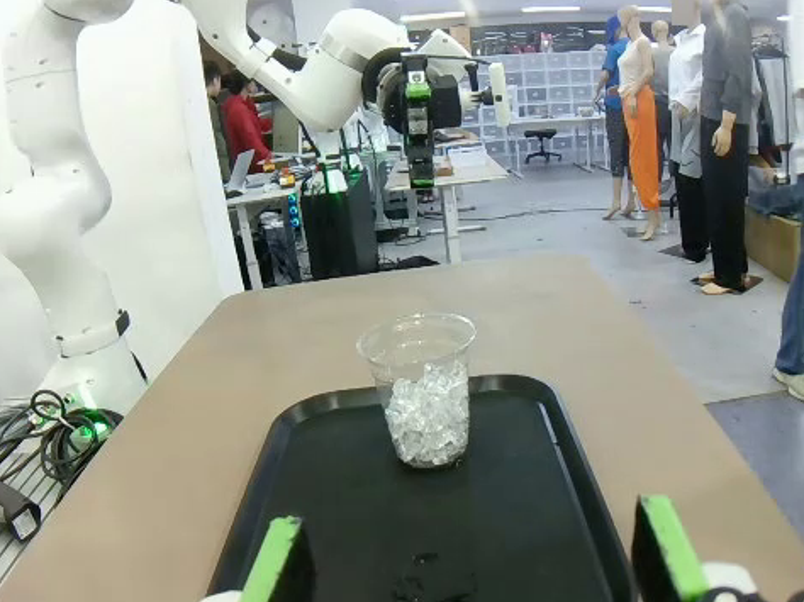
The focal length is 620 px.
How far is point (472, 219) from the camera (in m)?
5.004
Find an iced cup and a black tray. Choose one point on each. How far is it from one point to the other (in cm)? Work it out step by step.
Iced cup: pixel (433, 385), depth ≈ 42.7 cm
Black tray: pixel (482, 570), depth ≈ 35.4 cm
Difference across the image ≈ 11.1 cm
Depth difference = 42.7 - 35.4 = 7.3 cm
Total distance = √(difference across the image² + depth difference²) = √(11.1² + 7.3²) = 13.3 cm
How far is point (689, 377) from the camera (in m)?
2.295
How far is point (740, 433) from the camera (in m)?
1.886
